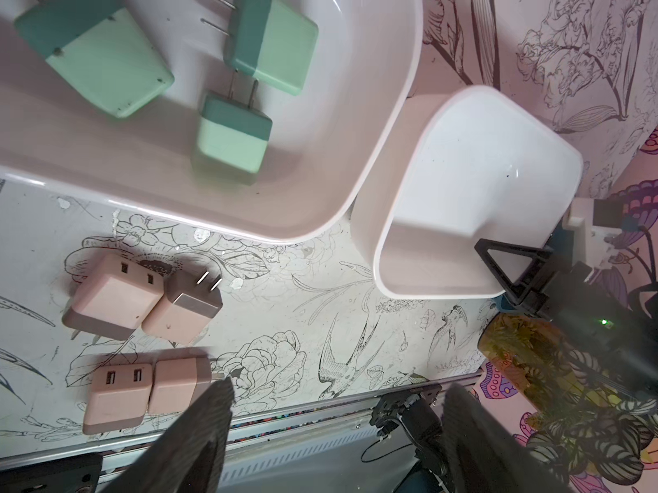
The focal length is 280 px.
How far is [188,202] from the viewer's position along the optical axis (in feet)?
0.521

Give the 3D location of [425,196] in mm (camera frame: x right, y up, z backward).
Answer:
(108, 53, -305)

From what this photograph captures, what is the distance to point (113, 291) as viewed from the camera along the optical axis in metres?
0.191

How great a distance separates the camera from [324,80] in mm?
204

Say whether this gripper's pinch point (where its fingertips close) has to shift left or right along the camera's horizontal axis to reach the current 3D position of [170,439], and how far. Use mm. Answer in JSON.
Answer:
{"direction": "left", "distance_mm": 43}

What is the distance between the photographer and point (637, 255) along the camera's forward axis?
56.6 centimetres

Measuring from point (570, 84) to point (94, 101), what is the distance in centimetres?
50.0

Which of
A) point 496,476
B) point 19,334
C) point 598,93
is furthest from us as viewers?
point 598,93

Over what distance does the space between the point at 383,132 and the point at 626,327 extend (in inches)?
11.98

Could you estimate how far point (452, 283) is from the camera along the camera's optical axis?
12.25 inches

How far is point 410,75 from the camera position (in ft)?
0.539

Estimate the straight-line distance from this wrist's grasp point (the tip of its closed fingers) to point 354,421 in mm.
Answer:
484

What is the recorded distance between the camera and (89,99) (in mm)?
139

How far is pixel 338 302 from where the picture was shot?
0.337m

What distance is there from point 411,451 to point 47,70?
0.936 meters

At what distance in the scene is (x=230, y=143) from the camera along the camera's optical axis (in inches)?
6.88

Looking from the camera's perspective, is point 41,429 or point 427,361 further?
point 427,361

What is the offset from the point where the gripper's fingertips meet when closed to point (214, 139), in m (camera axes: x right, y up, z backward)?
(-0.073, 0.110, -0.074)

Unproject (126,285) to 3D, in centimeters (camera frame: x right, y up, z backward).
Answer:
(-13.6, -2.4, -19.3)

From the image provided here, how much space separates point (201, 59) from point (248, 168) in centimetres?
6.5

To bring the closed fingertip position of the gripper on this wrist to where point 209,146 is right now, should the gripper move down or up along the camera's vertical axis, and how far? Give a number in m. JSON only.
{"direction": "up", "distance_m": 0.106}

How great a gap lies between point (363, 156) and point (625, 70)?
51.1 cm

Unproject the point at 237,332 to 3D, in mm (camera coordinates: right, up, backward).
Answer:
(-93, -83, -290)

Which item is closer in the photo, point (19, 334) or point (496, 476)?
point (496, 476)

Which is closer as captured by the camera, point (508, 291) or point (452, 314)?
point (508, 291)

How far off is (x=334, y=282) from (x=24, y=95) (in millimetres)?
262

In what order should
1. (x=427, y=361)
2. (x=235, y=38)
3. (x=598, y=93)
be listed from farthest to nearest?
1. (x=427, y=361)
2. (x=598, y=93)
3. (x=235, y=38)
